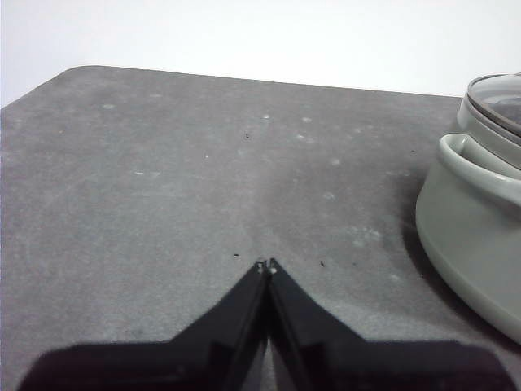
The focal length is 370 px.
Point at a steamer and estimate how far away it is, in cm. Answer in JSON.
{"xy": [475, 220], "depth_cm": 24.2}
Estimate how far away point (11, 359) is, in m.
0.22
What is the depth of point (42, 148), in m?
0.43
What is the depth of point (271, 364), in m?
0.23
